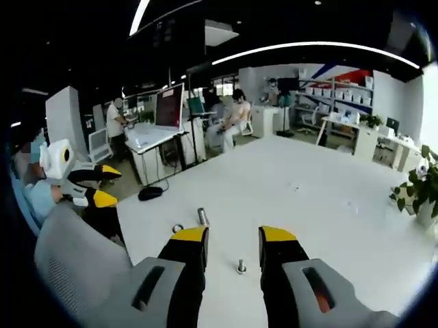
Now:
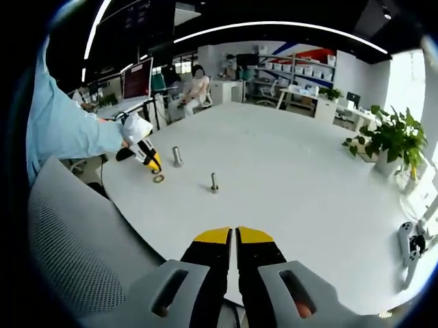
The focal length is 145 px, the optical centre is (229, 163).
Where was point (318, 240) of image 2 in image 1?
out of view
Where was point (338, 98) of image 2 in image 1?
[379, 125]
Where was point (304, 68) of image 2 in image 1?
[344, 93]
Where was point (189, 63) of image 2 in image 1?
[230, 85]
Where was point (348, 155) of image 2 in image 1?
[393, 209]
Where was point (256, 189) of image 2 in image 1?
hidden
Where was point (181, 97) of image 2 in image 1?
[221, 122]
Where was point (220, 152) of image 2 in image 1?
[254, 213]
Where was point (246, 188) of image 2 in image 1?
hidden
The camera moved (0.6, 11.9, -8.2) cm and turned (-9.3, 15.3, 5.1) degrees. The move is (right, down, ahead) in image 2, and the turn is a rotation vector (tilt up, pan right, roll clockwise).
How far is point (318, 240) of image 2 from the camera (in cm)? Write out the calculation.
In image 1: out of view, so can't triangulate
Estimated depth ≈ 24.1 cm
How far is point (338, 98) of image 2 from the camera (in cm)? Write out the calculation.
In image 1: (379, 125)
Lens distortion: too large to triangulate
Estimated depth ≈ 216.6 cm
